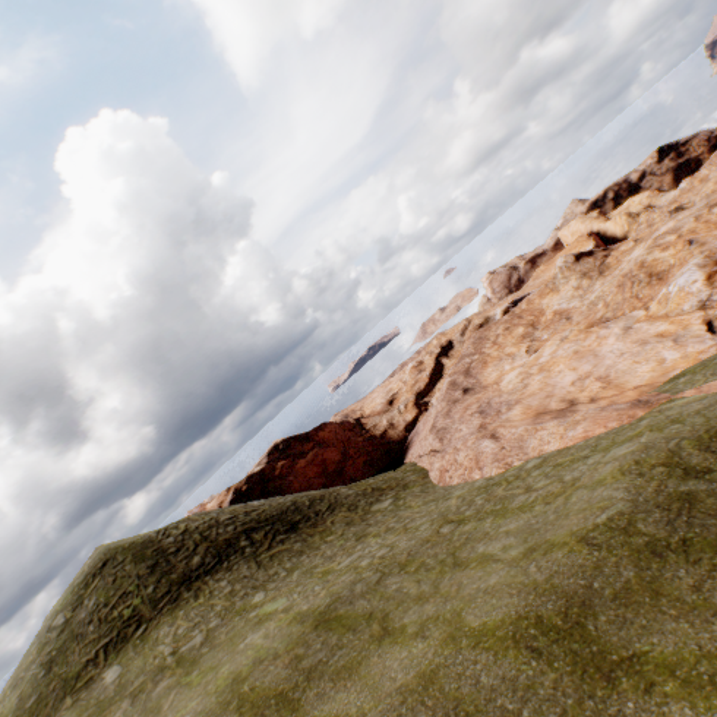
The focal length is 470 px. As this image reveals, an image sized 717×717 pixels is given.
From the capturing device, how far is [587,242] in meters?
64.7

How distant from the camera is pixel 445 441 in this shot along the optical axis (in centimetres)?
3110

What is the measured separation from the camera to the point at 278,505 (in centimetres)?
3089

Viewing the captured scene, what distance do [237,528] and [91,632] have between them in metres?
8.70

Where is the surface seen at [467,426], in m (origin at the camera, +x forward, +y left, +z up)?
(29.71, -6.89, -4.47)

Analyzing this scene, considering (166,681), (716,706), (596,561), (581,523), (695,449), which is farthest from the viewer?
(166,681)

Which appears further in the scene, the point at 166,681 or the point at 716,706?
the point at 166,681

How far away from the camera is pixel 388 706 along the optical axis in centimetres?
826

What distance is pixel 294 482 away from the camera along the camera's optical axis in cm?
4153

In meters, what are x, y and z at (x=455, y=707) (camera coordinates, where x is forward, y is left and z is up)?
(7.59, -1.64, -5.92)

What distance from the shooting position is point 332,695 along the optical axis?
10.2 meters

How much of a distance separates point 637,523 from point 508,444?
483 inches

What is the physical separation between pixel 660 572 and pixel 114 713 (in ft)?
64.9

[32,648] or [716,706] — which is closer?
[716,706]

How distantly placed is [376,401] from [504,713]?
5992 cm

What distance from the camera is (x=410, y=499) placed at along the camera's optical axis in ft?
84.6

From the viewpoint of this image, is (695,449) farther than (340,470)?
No

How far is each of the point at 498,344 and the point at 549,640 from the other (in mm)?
37983

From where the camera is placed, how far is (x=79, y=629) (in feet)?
76.0

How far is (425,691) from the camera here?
8288 millimetres

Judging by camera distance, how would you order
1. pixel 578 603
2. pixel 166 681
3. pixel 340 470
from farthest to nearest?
1. pixel 340 470
2. pixel 166 681
3. pixel 578 603

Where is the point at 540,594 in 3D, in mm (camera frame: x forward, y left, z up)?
(9316, -3690, -4840)

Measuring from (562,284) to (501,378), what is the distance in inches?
602
